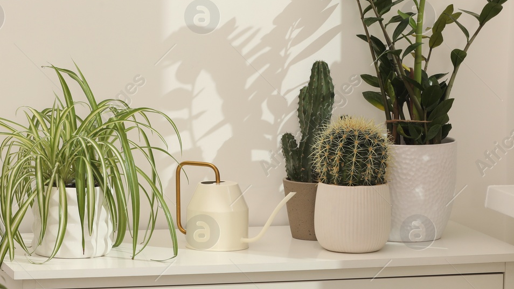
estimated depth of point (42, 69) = 1.68 meters
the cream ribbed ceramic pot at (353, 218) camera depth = 1.53 meters
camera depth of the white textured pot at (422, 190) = 1.62 meters
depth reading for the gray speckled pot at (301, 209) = 1.64 meters
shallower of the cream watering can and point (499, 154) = the cream watering can
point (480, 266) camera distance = 1.57 meters
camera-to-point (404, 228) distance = 1.63 meters
